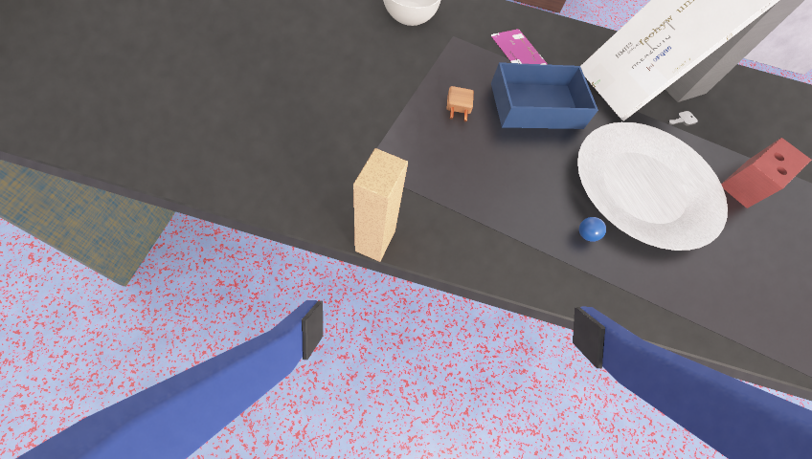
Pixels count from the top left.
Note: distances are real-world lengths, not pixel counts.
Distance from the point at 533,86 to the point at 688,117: 23 cm
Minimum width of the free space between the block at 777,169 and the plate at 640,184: 2 cm
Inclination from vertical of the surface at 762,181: 0°
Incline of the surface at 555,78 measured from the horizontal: 90°
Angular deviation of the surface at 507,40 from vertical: 90°
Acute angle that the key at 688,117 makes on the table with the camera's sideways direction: 21°
